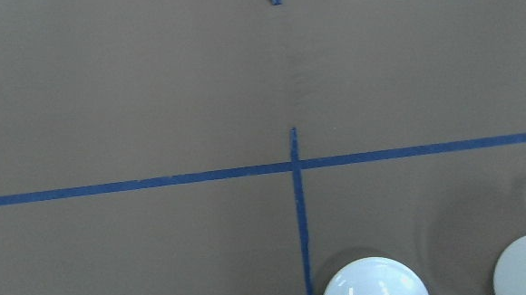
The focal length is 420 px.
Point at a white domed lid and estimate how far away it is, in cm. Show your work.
Position in the image: (372, 281)
Opposite edges: (329, 282), (422, 282)
Apparent size = 422 - 329 = 93 px
Actual size ~ 9.1 cm
Depth = focal length * actual size / apparent size = 420 * 9.1 / 93 = 41.1 cm
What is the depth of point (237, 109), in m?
0.45
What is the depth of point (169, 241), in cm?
43.7
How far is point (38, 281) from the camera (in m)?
0.44
